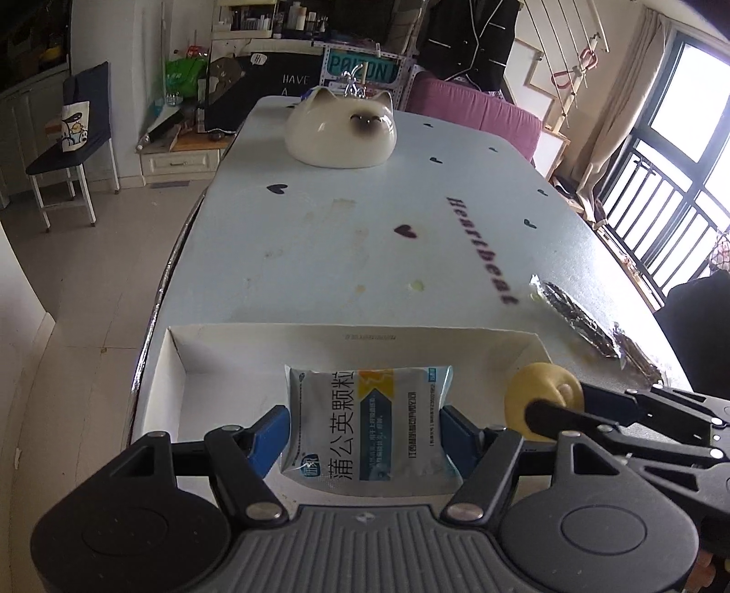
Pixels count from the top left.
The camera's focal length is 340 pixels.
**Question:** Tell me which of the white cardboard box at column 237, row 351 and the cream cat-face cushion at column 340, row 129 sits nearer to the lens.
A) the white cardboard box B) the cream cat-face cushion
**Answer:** A

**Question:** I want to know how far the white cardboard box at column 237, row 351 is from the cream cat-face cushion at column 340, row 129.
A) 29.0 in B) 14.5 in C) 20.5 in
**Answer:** B

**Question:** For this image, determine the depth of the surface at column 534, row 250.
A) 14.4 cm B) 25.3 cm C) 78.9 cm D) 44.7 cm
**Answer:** D

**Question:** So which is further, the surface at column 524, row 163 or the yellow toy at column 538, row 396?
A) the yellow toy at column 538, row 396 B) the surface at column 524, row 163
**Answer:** B

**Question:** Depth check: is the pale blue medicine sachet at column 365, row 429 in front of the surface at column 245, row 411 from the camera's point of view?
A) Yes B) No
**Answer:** A

